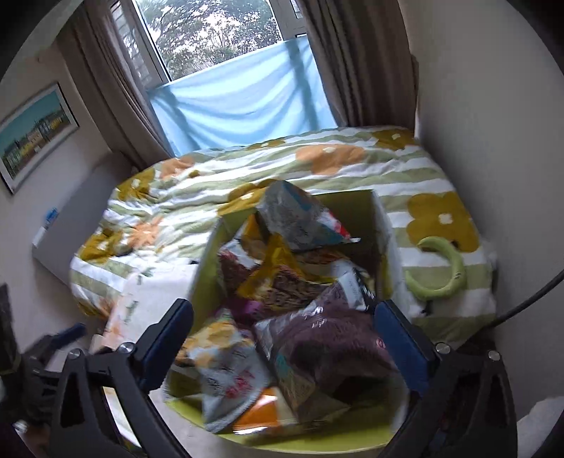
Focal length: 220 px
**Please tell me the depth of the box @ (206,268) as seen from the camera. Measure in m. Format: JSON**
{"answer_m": 0.30}

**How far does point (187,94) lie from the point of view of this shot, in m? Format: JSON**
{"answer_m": 1.17}

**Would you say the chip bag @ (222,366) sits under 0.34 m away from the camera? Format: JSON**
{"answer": true}

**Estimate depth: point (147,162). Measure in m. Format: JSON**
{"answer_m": 1.40}

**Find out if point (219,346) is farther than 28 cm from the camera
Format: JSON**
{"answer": false}

